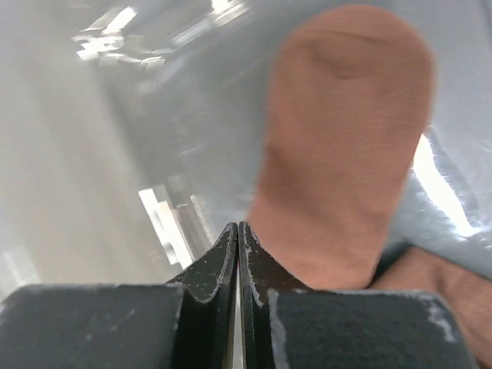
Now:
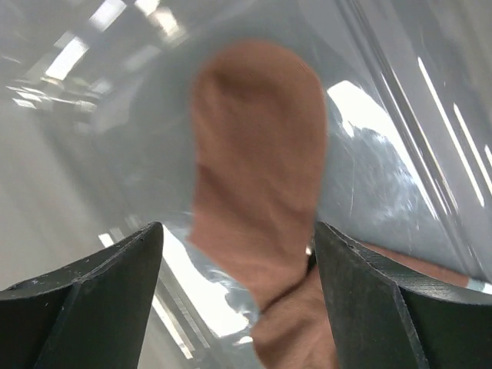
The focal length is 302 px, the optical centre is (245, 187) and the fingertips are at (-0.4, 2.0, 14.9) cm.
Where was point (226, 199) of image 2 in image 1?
[294, 188]
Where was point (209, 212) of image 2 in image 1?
[272, 198]
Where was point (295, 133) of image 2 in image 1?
[389, 123]
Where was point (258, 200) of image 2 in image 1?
[331, 194]
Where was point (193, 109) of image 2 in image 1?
[273, 81]
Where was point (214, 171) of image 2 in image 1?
[285, 155]
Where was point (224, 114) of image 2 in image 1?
[312, 92]
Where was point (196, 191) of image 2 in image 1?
[260, 173]
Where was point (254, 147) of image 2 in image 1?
[337, 134]
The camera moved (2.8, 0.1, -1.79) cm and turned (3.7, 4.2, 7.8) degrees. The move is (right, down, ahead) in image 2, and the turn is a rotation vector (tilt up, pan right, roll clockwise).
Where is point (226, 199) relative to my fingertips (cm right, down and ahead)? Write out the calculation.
Same point in image 1: (294, 188)
Lens distortion: small
Corrected for the turn = (294, 188) rotated by (-3.7, -4.2, -7.8) degrees = (273, 202)
Shift in x = 273 - 226 = 47 px
Pixels from centre = 273 - 245 = 28 px
Depth = (focal length × move right - pixels from centre × move ahead) / shift = (302 × 2.8 - 28 × (-1.79)) / 47 = (845.6 - (-50.12)) / 47 = 895.72 / 47 = 19.1 cm
Right of the camera = (x - centre x) × depth / focal length = (226 - 245) × 19.1 / 302 = -1.2 cm
Down from the camera = (y - centre y) × depth / focal length = (199 - 187) × 19.1 / 302 = 0.8 cm
From the fingertips = (right, down, depth) - fingertips = (-1.2, 0.8, 19.1) - (-0.4, 2.0, 14.9) = (-0.8, -1.2, 4.2) cm
Is that point where the fingertips would close? no
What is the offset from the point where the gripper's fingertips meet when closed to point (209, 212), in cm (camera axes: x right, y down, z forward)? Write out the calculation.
Same point in image 1: (272, 198)
Lens distortion: small
Corrected for the turn = (272, 198) rotated by (-3.7, -4.2, -7.8) degrees = (252, 215)
Shift in x = 252 - 209 = 43 px
Pixels from centre = 252 - 245 = 7 px
Depth = (focal length × move right - pixels from centre × move ahead) / shift = (302 × 2.8 - 7 × (-1.79)) / 43 = (845.6 - (-12.53)) / 43 = 858.13 / 43 = 20.0 cm
Right of the camera = (x - centre x) × depth / focal length = (209 - 245) × 20.0 / 302 = -2.4 cm
Down from the camera = (y - centre y) × depth / focal length = (212 - 187) × 20.0 / 302 = 1.7 cm
From the fingertips = (right, down, depth) - fingertips = (-2.4, 1.7, 20.0) - (-0.4, 2.0, 14.9) = (-2.0, -0.3, 5.1) cm
Is that point where the fingertips would close? no
